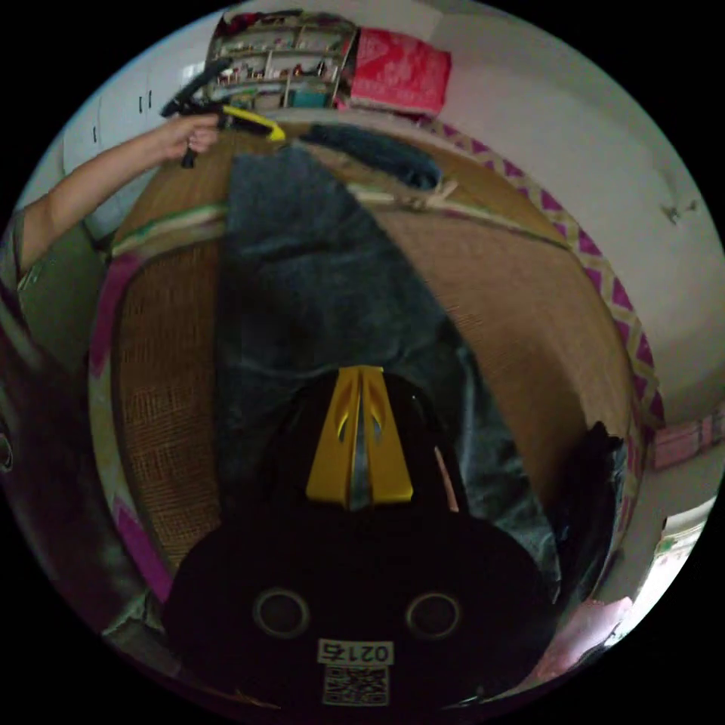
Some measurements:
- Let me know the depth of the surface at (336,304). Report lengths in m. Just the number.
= 0.286
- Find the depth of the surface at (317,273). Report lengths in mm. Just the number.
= 301
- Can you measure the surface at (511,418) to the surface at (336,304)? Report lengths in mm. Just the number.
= 332
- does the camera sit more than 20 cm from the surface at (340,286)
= Yes.
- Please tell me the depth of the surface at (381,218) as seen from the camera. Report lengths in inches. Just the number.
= 15.9
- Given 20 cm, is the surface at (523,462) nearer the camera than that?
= No.
